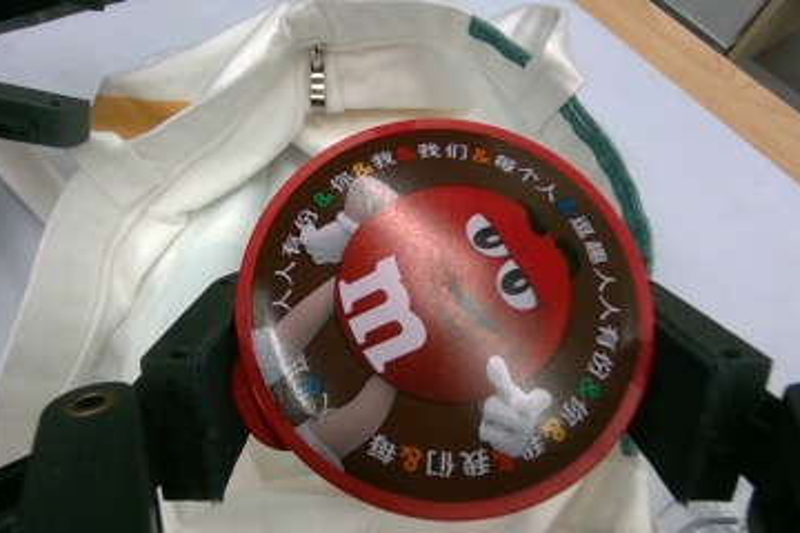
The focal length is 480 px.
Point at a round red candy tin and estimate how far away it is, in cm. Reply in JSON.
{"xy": [441, 318], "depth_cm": 7.2}
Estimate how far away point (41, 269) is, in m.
0.19
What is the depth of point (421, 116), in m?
0.27
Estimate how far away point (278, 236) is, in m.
0.07
